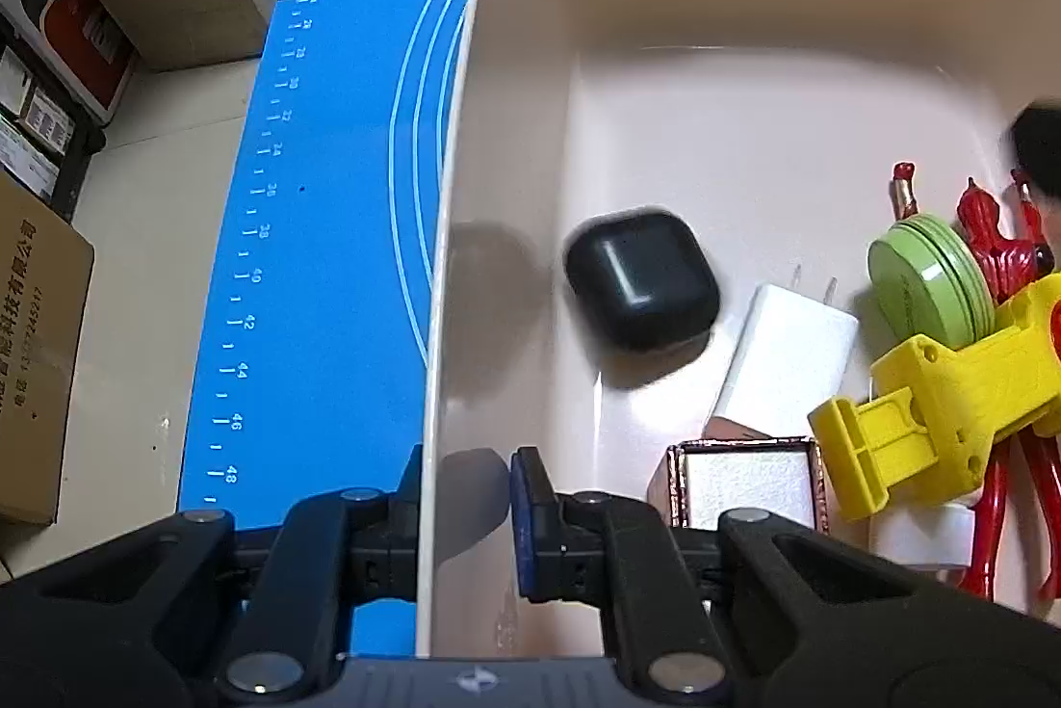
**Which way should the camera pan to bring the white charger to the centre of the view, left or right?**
right

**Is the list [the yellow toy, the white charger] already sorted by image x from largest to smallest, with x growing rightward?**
yes

